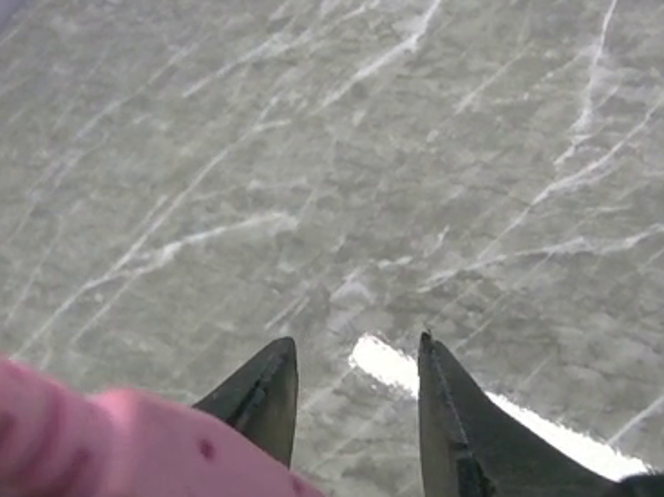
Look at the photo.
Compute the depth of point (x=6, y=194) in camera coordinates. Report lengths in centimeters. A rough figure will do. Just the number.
57
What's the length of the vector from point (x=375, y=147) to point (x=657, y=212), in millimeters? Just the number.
159
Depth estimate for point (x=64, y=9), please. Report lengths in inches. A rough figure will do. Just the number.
26
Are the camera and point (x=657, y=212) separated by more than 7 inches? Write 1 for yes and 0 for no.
1
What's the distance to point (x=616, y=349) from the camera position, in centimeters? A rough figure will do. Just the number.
28
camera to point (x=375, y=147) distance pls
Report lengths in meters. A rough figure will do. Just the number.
0.40
